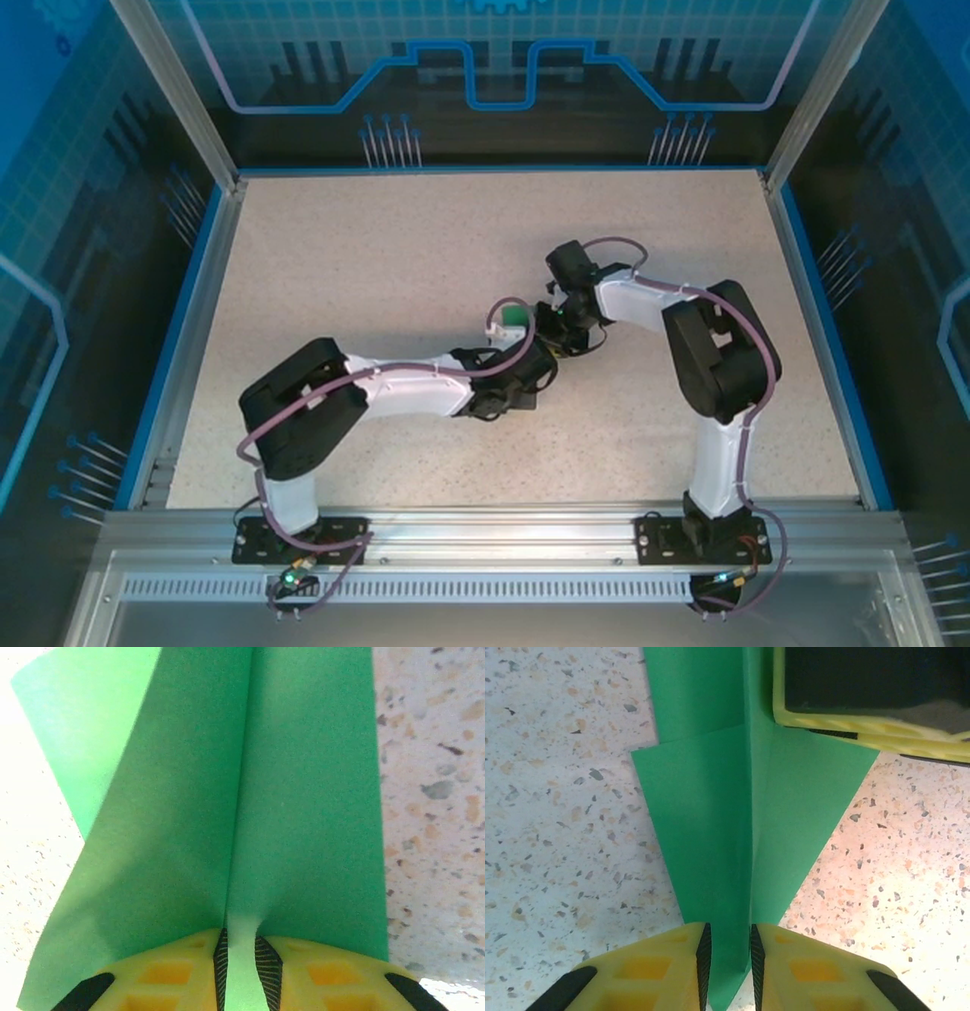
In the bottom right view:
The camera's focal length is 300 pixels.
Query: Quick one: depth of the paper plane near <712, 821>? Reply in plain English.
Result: Measured from the camera, the paper plane near <712, 821> is 104 millimetres away.
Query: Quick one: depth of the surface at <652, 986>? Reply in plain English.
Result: Measured from the camera, the surface at <652, 986> is 59 millimetres away.
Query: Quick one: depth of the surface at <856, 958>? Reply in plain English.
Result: Measured from the camera, the surface at <856, 958> is 68 millimetres away.
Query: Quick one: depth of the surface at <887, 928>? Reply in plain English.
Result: Measured from the camera, the surface at <887, 928> is 116 millimetres away.
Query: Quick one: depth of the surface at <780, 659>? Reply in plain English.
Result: Measured from the camera, the surface at <780, 659> is 75 millimetres away.
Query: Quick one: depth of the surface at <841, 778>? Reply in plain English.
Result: Measured from the camera, the surface at <841, 778> is 113 millimetres away.
